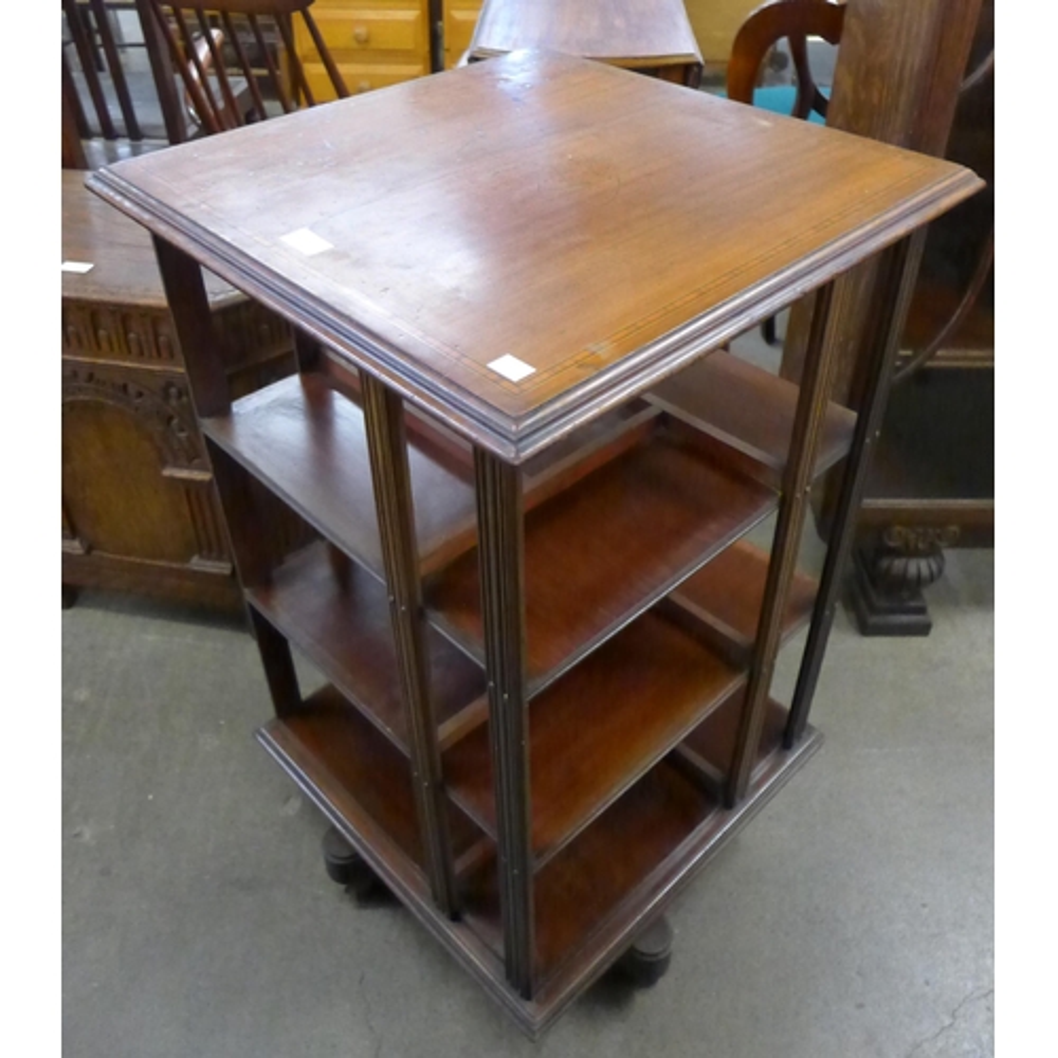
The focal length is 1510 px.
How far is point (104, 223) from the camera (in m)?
2.051
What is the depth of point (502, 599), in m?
1.228
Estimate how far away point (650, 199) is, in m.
1.311
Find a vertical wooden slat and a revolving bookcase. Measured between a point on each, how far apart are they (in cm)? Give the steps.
Vertical wooden slat: pixel (508, 699), depth ≈ 128.6 cm
Revolving bookcase: pixel (530, 475), depth ≈ 146.2 cm
Offset in the image plane ≈ 19.8 cm
Depth offset = 146.2 − 128.6 = 17.6 cm
Straight-line distance = √(offset in the image plane² + depth offset²) = √(19.8² + 17.6²) = 26.5 cm
